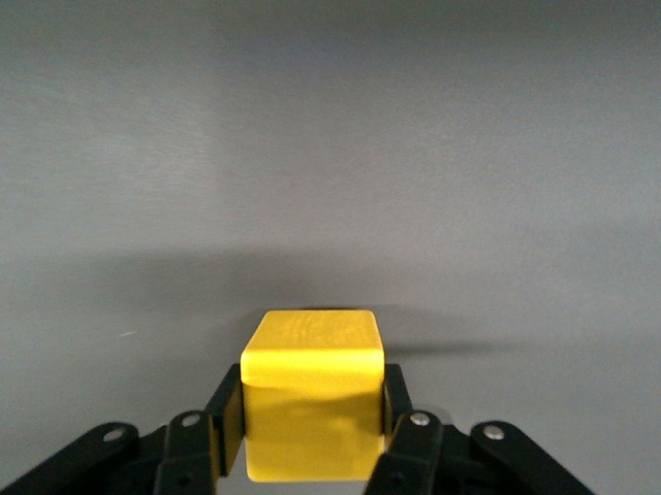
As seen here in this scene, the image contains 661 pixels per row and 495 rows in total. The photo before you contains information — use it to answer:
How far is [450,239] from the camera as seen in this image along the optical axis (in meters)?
0.200

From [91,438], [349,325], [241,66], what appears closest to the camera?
[91,438]

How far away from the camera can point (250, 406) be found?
14.2 cm

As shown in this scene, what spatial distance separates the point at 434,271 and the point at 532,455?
0.111 metres

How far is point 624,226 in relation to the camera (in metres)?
0.199

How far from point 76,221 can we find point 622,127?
0.894 feet

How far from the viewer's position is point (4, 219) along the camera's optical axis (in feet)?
0.647

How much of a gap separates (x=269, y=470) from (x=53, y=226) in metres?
0.158

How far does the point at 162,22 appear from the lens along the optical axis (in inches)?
7.29

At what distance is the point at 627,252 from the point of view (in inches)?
7.92

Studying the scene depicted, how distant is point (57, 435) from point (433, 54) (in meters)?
0.276

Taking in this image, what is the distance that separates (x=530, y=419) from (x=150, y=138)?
24.3 cm

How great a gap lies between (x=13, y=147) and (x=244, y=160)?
11.2cm

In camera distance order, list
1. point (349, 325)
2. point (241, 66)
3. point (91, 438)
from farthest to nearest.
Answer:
point (241, 66), point (349, 325), point (91, 438)

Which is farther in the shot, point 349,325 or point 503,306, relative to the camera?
point 503,306

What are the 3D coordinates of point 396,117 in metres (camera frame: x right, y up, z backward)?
(0.030, 0.064, -0.192)

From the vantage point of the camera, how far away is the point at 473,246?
0.657ft

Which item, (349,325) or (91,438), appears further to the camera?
(349,325)

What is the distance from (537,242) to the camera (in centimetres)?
20.0

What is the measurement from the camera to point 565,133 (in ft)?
0.634

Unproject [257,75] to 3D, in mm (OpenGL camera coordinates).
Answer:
(-36, 82, -189)

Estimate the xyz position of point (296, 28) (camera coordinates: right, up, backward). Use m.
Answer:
(-0.017, 0.104, -0.186)

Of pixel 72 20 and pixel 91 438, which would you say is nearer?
pixel 91 438
